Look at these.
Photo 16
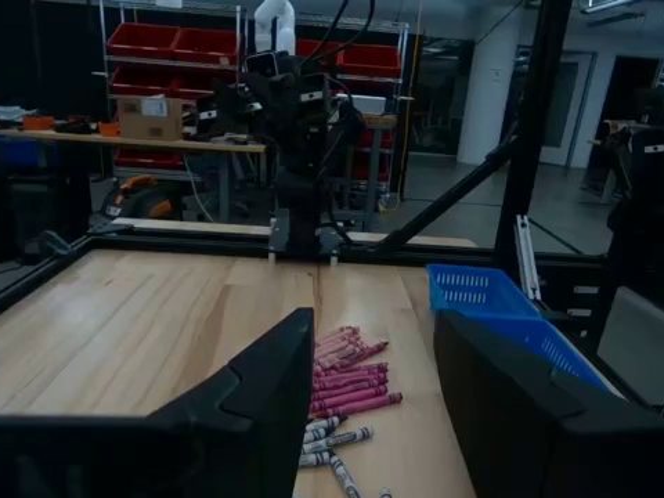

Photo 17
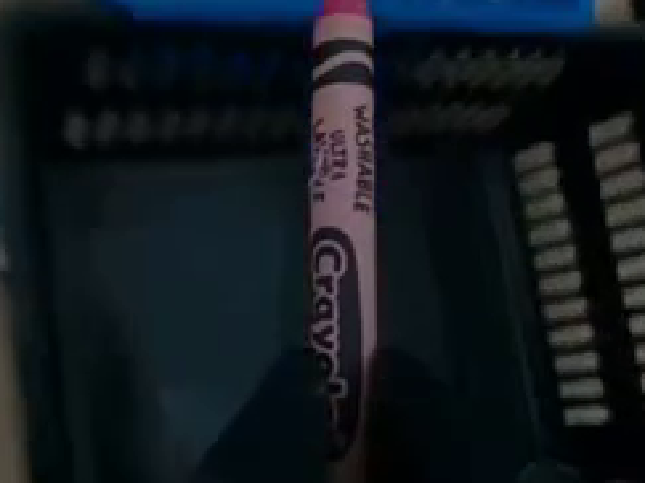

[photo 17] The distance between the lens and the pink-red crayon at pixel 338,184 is 0.4 ft.
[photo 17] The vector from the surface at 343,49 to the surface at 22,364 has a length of 0.2 ft.
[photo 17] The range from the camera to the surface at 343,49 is 0.4 ft.
